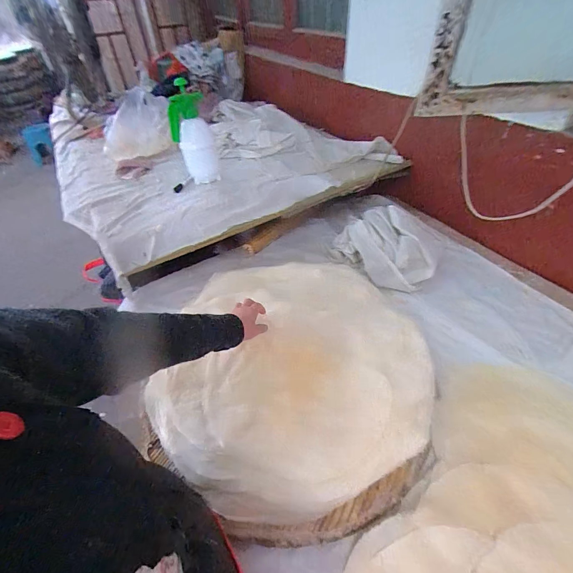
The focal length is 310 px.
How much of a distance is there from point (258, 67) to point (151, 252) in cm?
138.8

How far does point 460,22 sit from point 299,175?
0.529 m

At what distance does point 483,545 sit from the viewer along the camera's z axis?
46.0 cm

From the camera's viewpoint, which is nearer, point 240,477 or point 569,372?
point 240,477

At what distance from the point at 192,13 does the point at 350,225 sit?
1.680m

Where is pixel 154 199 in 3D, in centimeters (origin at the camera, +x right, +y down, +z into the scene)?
(-40.8, -27.1, 97.7)

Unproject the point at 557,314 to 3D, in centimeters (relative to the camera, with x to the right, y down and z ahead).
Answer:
(66.1, 6.8, 76.7)

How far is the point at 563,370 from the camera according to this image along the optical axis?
66.3 centimetres

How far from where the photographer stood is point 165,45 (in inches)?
70.39

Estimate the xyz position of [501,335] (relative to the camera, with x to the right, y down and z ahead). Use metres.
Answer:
(0.511, 0.118, 0.749)

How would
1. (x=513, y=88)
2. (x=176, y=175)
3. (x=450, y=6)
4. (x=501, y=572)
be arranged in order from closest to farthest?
(x=501, y=572), (x=450, y=6), (x=513, y=88), (x=176, y=175)

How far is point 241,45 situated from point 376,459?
189.0 centimetres

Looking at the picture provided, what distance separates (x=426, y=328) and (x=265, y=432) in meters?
0.481

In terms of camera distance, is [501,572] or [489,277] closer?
[501,572]

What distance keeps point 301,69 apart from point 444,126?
2.765 ft

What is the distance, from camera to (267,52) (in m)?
1.557

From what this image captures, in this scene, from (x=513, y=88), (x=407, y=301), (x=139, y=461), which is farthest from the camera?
(x=407, y=301)

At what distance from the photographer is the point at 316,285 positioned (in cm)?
79.9

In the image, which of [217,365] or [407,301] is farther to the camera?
[407,301]

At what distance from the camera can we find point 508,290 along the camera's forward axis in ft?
2.741

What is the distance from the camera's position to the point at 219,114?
1.366 metres

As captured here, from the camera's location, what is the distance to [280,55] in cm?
149.3

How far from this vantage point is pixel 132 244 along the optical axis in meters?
0.796
